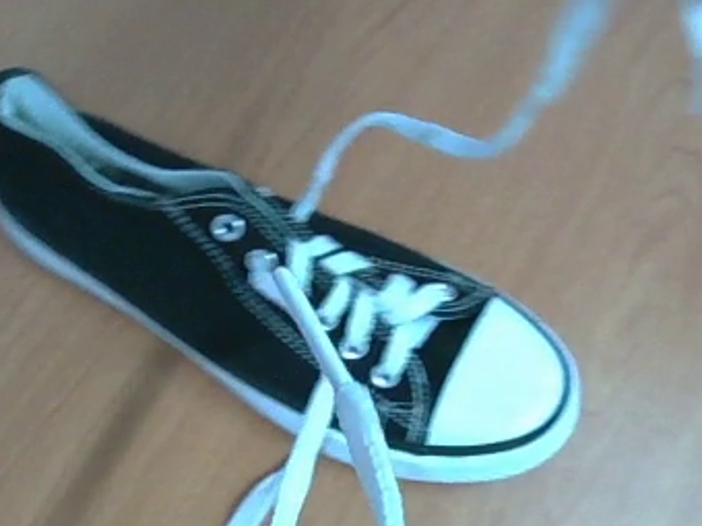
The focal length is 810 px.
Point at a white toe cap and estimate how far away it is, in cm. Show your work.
Position in the image: (504, 388)
Edge pixels: (474, 445), (538, 327)
Span in pixels = √((538 - 474)² + (445 - 327)²) = 134 px
True span ≈ 5.5 cm
Depth = focal length × true span / span in pixels = 810 × 5.5 / 134 = 33.2 cm
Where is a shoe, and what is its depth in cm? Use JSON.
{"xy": [155, 232], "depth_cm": 29.1}
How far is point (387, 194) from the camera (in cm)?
37.7
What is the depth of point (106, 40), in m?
0.373
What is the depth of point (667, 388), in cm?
37.5
